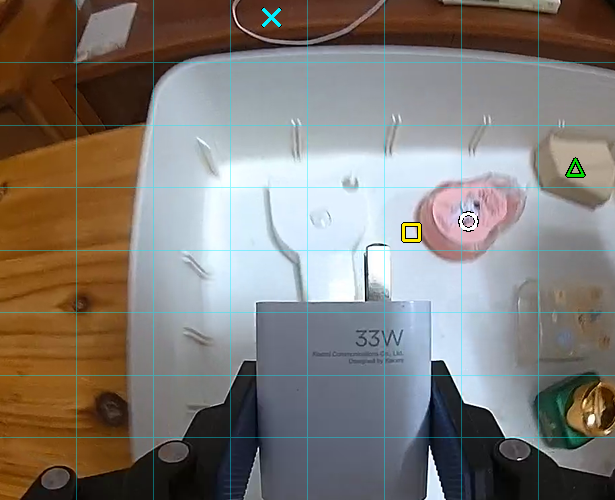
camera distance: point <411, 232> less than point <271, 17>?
Yep
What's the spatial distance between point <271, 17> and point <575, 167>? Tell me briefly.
The distance from point <271, 17> to point <575, 167> is 67.8 cm.
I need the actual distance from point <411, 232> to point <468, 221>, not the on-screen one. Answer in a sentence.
The actual distance between point <411, 232> and point <468, 221> is close to 3.5 cm.
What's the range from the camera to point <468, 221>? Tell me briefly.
Judging by eye, point <468, 221> is 22.0 cm from the camera.
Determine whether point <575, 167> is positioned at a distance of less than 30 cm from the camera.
Yep
